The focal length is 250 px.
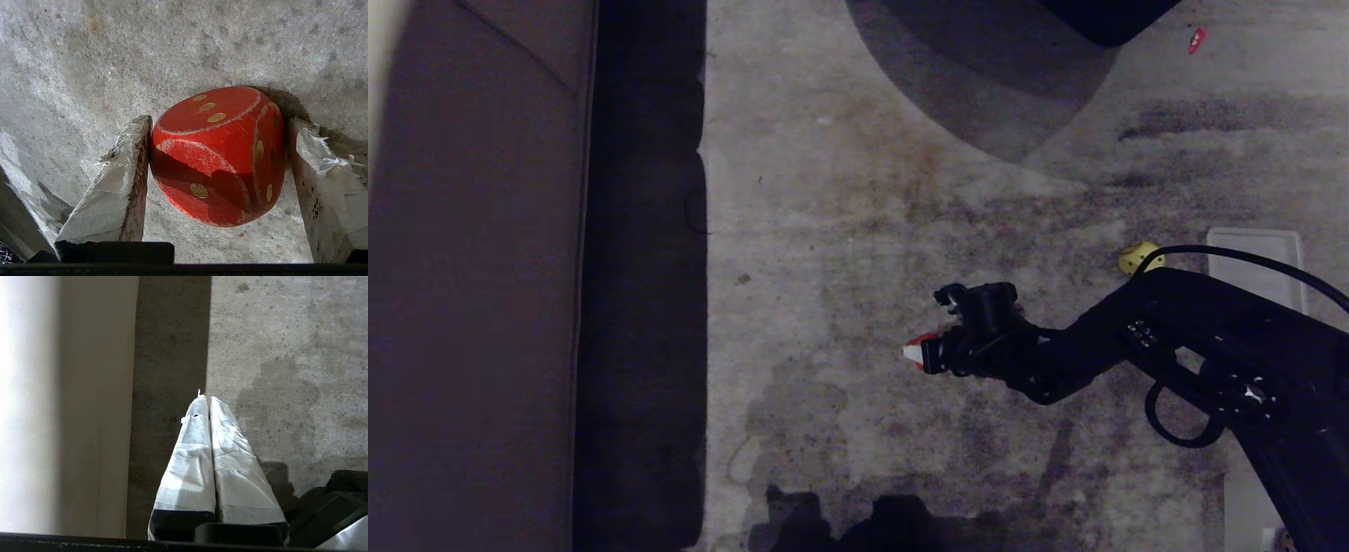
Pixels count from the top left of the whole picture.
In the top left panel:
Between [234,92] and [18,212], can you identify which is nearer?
[234,92]

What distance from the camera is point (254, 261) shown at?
0.649 feet

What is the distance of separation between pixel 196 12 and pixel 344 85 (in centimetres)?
7.1

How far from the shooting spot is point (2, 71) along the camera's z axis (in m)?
0.250

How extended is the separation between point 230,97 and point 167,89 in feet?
0.175

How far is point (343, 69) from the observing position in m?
0.093

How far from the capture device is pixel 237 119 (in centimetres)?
8.8

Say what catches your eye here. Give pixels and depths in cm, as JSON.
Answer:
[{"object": "red die", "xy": [217, 156], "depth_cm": 8.6}]

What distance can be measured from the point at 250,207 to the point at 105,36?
0.417 ft

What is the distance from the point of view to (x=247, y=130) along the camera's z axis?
0.086m

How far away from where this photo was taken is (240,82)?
120 mm

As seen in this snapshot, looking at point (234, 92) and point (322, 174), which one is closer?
point (322, 174)

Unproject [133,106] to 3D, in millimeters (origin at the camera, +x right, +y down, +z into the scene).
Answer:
(-34, -21, 173)

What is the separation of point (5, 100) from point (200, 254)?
26.6 cm

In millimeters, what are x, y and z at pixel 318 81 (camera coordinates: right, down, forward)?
(56, -24, 100)

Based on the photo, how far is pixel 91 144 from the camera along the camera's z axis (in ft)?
0.777

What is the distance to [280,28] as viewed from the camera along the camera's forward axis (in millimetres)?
98

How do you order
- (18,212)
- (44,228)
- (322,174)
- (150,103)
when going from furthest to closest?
(18,212) > (44,228) > (150,103) > (322,174)
